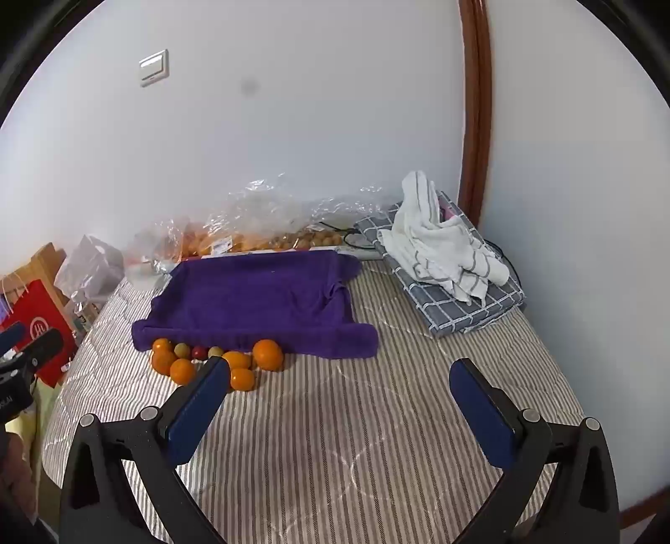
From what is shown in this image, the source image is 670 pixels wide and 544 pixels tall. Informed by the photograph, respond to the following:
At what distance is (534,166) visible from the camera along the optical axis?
14.87 inches

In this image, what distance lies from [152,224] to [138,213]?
119 mm

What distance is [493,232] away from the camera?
1.899ft

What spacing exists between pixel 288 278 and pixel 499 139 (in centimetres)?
59.1

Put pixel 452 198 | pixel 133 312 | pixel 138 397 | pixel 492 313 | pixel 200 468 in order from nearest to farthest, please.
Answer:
pixel 200 468
pixel 138 397
pixel 492 313
pixel 133 312
pixel 452 198

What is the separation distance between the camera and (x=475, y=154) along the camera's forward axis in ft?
1.775

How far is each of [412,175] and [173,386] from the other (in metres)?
0.556

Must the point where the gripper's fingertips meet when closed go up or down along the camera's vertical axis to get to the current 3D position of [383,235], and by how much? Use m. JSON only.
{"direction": "up", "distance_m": 0.126}

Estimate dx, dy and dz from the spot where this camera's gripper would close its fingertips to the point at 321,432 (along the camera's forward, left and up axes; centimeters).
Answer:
(13.0, 2.2, -13.2)

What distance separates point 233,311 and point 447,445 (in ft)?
1.243

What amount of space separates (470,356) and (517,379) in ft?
0.278

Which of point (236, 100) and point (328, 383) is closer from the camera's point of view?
point (328, 383)

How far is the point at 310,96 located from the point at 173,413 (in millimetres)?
612

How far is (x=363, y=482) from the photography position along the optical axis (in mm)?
210

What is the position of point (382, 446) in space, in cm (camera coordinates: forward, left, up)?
(24.4, -4.7, -17.9)

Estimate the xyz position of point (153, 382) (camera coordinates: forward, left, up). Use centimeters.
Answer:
(29.5, 28.1, -14.8)

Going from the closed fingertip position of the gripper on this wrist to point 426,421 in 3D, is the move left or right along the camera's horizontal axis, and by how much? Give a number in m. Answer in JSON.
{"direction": "right", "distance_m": 0.102}

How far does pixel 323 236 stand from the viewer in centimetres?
56.8

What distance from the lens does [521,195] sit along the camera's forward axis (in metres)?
0.444

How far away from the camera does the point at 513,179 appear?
0.460 metres

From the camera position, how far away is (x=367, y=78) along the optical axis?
17.60 inches

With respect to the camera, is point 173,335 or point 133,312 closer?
point 173,335

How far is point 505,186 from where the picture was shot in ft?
1.621

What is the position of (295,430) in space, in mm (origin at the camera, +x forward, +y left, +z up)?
(260, 51, -168)

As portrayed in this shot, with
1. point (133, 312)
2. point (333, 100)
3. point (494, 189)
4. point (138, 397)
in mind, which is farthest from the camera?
point (494, 189)

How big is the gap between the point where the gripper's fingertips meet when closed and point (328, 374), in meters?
0.212

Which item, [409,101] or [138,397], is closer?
[138,397]
